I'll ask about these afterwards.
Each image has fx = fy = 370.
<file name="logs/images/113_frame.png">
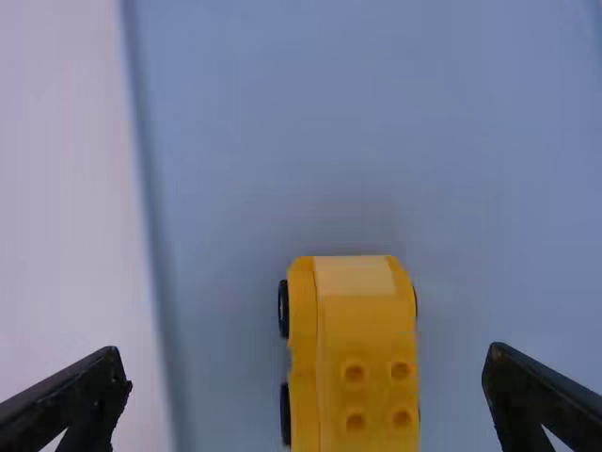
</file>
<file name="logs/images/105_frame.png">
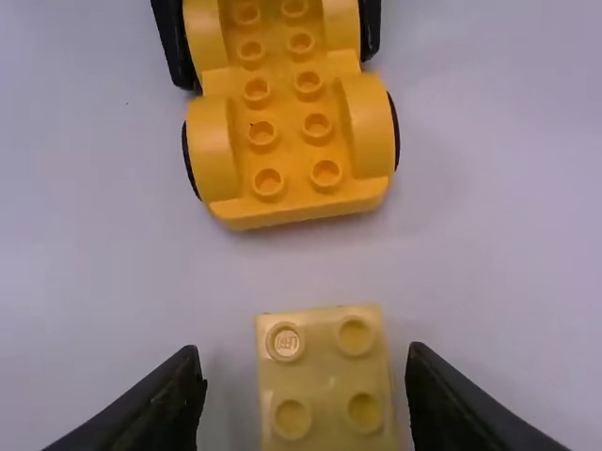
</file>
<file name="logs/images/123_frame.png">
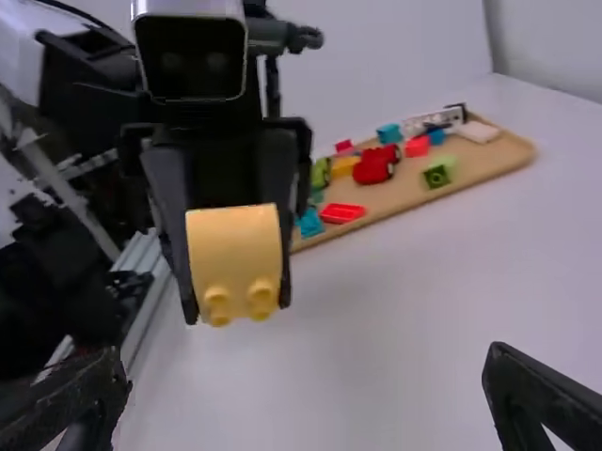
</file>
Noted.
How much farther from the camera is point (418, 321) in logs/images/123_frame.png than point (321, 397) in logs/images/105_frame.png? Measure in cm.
24.6 centimeters
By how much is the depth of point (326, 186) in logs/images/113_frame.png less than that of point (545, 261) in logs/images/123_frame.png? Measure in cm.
14.3 centimeters
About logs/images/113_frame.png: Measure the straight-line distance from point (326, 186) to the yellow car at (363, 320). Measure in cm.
about 8.0 centimeters
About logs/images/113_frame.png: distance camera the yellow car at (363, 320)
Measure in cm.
about 13.0 centimeters
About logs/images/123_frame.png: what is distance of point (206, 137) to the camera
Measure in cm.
about 17.5 centimeters
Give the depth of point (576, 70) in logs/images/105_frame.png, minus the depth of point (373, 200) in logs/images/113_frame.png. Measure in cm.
-5.0 centimeters
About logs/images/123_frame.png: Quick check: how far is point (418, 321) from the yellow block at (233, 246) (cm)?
about 26.0 centimeters
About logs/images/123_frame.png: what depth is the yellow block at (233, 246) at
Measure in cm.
about 12.2 centimeters
